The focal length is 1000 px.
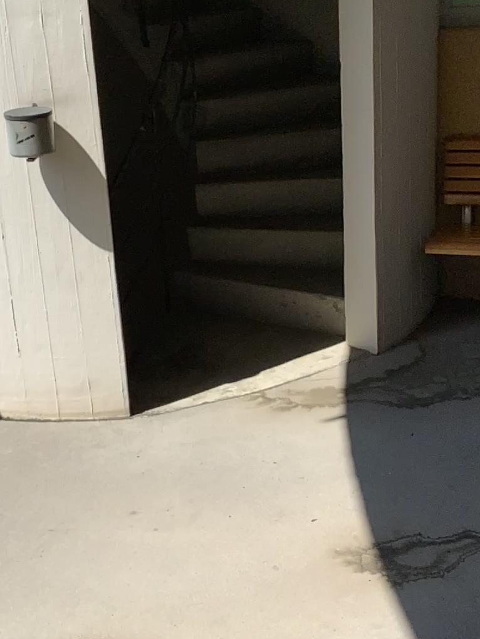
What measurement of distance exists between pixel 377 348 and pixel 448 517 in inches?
49.6

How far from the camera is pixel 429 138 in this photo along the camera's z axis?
4393mm

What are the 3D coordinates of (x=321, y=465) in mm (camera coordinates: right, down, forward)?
(264, 474, 3286)

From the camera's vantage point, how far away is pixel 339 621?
2.54 meters

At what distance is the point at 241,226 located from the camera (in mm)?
4868

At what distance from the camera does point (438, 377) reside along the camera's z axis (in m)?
3.87

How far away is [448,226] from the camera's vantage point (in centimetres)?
462

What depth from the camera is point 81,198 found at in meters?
3.43

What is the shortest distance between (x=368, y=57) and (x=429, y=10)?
589mm

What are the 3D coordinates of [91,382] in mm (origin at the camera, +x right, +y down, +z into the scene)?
(-539, 224, 3660)

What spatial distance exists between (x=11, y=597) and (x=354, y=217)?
199 cm

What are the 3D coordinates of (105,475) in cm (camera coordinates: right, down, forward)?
(-44, 50, 329)

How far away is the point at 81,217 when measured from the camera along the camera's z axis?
3452 mm

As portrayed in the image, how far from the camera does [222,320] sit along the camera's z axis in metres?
4.55

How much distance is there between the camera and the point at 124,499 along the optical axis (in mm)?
3147
